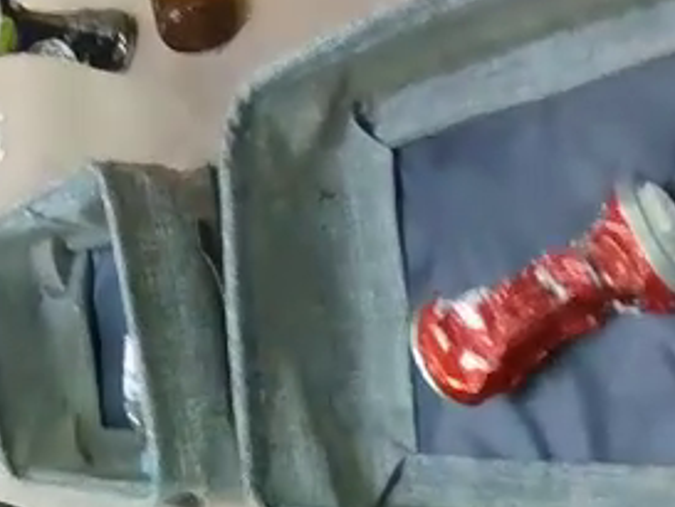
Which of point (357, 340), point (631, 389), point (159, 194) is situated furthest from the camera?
point (159, 194)

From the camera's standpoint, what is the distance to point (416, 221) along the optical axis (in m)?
0.455

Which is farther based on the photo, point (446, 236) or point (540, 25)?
point (446, 236)

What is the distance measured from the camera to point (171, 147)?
0.671 meters

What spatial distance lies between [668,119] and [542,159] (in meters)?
0.068

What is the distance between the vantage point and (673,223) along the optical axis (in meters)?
0.315

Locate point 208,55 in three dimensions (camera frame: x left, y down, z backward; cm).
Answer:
(9.0, -14.5, -63.0)

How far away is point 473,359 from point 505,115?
12.0 centimetres

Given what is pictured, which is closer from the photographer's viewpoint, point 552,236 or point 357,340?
point 552,236

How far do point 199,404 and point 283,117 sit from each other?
0.598 feet

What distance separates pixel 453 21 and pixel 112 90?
46.5 centimetres

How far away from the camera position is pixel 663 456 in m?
0.336

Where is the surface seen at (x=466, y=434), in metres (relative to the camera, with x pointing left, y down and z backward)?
(-0.064, 0.086, -0.422)

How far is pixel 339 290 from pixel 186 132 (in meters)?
0.236

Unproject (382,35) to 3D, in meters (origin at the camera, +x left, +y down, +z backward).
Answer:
(-0.021, -0.095, -0.379)

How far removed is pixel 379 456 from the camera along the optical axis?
0.456 m

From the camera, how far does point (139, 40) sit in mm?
720

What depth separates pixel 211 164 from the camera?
2.064ft

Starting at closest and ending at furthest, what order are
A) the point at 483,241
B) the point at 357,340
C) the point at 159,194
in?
the point at 483,241
the point at 357,340
the point at 159,194

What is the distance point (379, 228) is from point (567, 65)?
0.140 m

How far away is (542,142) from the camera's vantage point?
39.4cm

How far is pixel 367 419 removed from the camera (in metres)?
0.465

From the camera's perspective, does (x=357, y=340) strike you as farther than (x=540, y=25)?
Yes
